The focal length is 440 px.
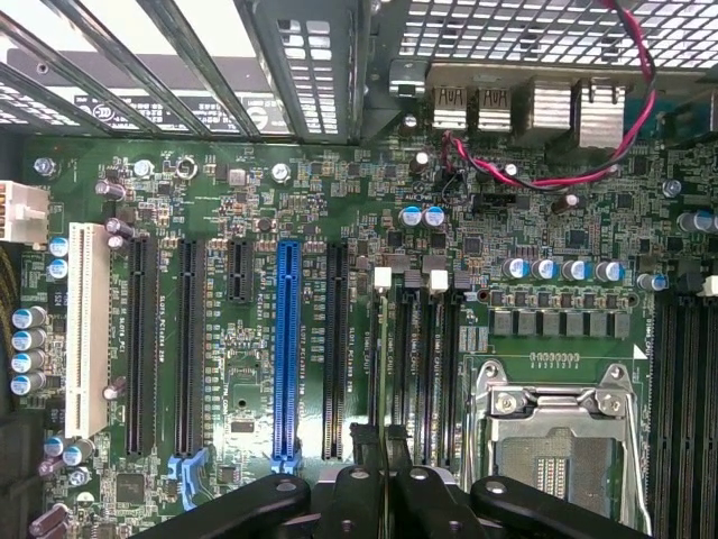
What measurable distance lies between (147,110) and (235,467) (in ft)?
0.483

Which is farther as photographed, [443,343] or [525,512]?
[443,343]

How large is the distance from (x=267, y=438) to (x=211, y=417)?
26 millimetres

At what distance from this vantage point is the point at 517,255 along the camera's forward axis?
0.626 feet

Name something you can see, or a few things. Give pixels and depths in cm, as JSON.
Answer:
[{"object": "steel-framed processor socket", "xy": [555, 439], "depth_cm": 18.9}, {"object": "green motherboard", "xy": [226, 181], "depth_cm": 18.8}]

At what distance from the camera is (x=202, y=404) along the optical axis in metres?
0.189

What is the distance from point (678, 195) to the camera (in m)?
0.193

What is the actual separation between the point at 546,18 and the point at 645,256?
0.116 m

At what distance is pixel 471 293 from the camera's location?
191mm

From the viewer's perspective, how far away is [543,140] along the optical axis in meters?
0.179

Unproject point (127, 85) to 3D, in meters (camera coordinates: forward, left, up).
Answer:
(0.137, 0.072, 0.059)

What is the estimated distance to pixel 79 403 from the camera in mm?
175

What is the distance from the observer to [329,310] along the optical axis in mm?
187

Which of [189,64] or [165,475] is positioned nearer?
[189,64]

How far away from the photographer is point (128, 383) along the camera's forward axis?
7.22 inches

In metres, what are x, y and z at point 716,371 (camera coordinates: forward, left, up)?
(0.190, -0.156, -0.042)

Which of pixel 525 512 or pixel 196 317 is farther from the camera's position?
pixel 196 317

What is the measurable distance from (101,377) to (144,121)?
10.6 cm
